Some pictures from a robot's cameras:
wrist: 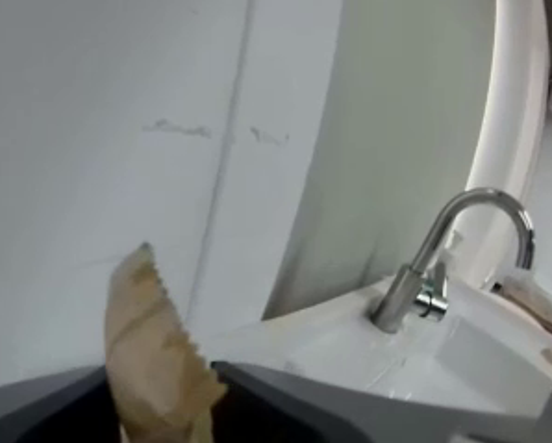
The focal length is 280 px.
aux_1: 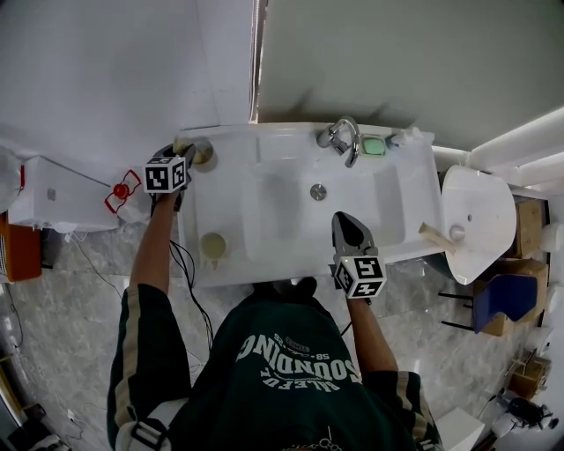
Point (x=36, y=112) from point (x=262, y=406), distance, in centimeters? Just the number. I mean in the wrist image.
17.0
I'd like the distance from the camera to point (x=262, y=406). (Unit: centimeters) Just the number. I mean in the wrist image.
7.0
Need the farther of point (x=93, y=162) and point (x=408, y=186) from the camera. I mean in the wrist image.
point (x=408, y=186)
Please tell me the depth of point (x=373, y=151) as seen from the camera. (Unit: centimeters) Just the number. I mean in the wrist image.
63.5
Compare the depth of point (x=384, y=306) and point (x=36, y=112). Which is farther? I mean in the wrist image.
point (x=384, y=306)
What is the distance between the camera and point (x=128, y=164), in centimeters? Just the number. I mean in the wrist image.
15.5
